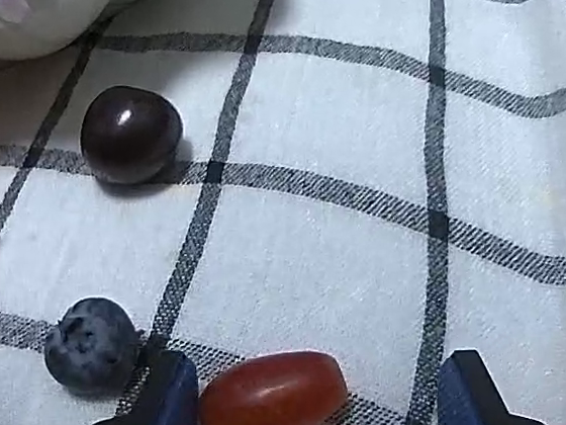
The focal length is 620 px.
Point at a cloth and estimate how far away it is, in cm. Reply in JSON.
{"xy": [473, 96], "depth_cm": 17.8}
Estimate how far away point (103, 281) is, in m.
0.148
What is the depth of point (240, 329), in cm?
14.0
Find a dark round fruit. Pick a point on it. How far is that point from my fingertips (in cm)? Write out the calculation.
Where the fingertips would meet: pixel (324, 372), depth ≈ 12.9 cm
Dark round fruit: pixel (131, 133), depth ≈ 15.6 cm
Ahead = object depth − fingertip depth = 15.6 − 12.9 = 2.7 cm
Right of the fingertips ≈ -4.9 cm
Down from the fingertips ≈ -5.4 cm
Total distance = √(ahead² + right² + down²) = √(2.7² + (-4.9)² + (-5.4)²) = 7.8 cm
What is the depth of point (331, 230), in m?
0.154
